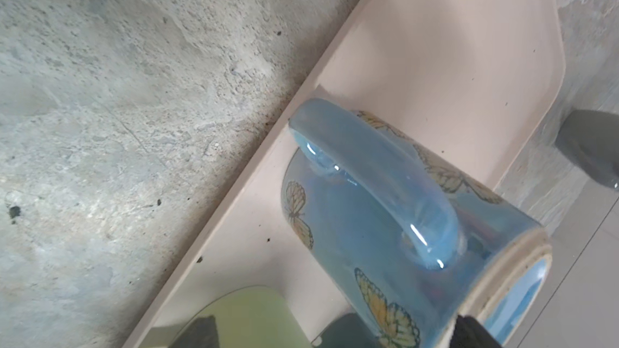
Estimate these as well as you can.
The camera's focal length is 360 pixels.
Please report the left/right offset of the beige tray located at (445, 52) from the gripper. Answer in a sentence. The side-to-side move that centers the gripper on the beige tray located at (445, 52) is 7.8 cm right.
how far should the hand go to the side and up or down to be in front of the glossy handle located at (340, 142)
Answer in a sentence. To center the glossy handle located at (340, 142) on the tool axis, the gripper moves 0.3 cm right and 2.2 cm up.
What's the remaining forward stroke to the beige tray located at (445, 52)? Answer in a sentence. Projected onto the approach axis, the distance from the fingertips to the beige tray located at (445, 52) comes to 18.0 cm.
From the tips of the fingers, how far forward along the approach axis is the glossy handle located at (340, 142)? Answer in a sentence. The gripper's remaining advance to be level with the glossy handle located at (340, 142) is 5.7 cm.
